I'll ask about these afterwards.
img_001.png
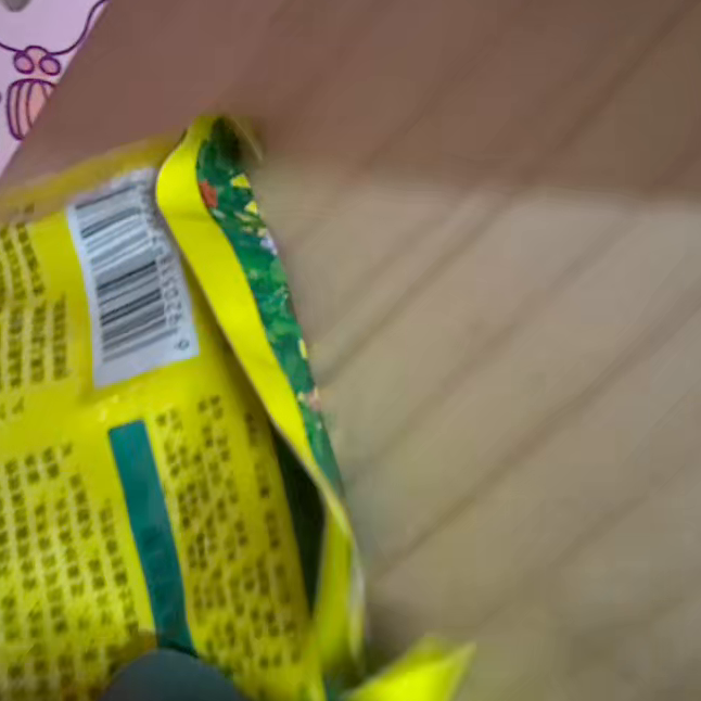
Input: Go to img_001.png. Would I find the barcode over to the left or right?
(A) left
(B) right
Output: A
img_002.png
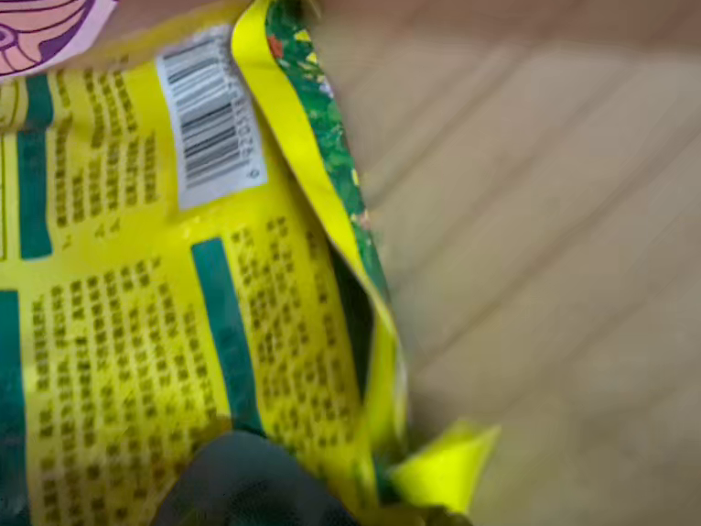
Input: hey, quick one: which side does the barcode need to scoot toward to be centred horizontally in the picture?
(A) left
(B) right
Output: B
